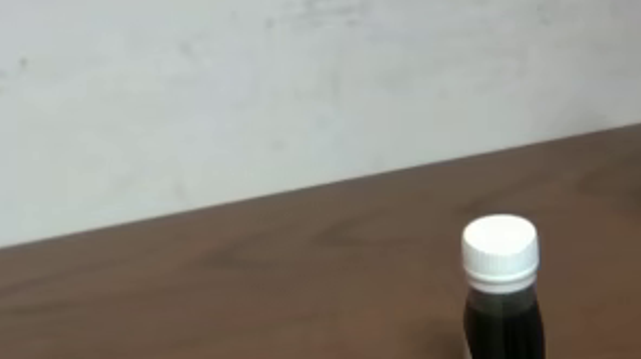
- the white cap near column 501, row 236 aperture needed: 3 centimetres
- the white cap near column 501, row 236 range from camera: 28 centimetres
